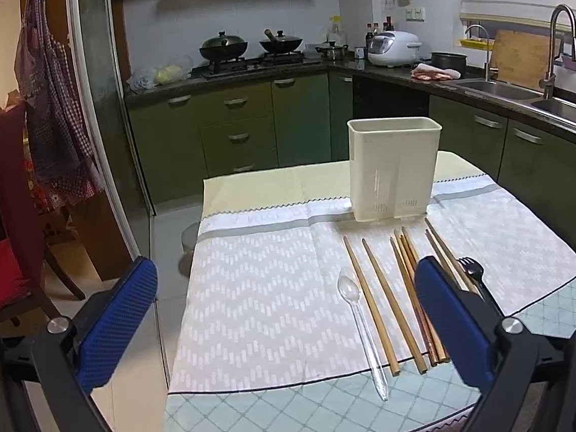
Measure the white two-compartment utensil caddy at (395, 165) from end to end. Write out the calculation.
Real size ~ 16.6 cm
Endpoints: (394, 118), (398, 217)
Size in pixels = sqrt((398 - 394)**2 + (217 - 118)**2) = 99 px
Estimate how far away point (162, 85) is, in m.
1.75
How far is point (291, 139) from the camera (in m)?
2.07
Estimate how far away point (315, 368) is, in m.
0.28
